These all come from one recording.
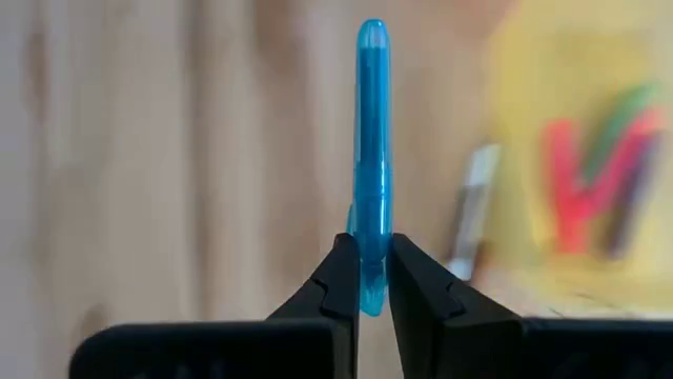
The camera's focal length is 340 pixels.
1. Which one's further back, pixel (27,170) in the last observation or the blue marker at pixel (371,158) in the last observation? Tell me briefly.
Pixel (27,170) in the last observation, I'd say.
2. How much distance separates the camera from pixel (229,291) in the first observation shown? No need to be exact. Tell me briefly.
Its depth is about 216 mm.
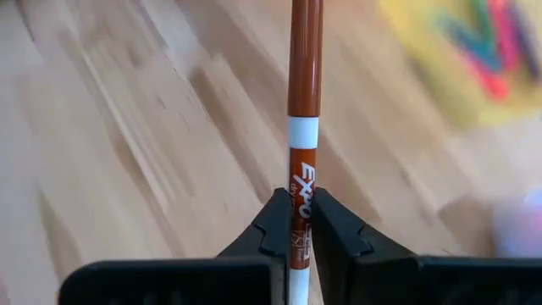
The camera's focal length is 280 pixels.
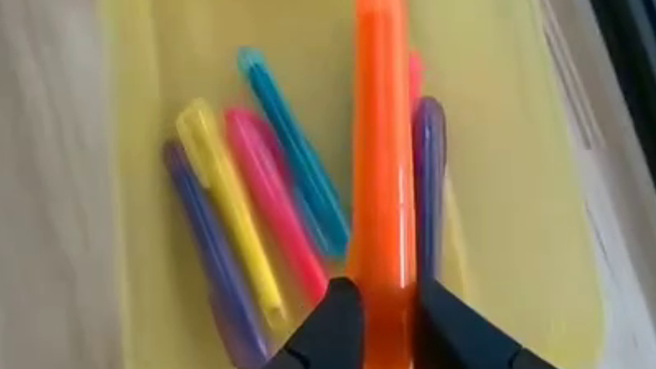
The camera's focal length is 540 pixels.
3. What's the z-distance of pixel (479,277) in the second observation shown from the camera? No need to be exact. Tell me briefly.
Its depth is about 35 mm.
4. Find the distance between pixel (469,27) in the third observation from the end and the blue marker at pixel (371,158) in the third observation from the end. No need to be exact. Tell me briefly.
Approximately 184 mm.
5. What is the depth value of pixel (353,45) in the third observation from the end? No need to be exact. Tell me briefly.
Somewhere near 229 mm.
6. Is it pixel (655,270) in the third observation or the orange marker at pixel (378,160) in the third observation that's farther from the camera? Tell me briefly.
The more distant is pixel (655,270) in the third observation.
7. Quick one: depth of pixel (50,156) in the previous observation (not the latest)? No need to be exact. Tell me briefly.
Around 290 mm.
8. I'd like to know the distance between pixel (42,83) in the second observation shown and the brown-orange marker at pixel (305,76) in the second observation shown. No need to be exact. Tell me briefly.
Just about 349 mm.
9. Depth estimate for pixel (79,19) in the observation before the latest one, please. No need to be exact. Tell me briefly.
Depth: 315 mm.
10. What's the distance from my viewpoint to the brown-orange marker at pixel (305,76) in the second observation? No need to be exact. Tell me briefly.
Its depth is about 92 mm.
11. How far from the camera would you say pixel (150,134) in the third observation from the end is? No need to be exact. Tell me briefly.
Estimated at 222 mm.
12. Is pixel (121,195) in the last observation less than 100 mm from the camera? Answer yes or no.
No
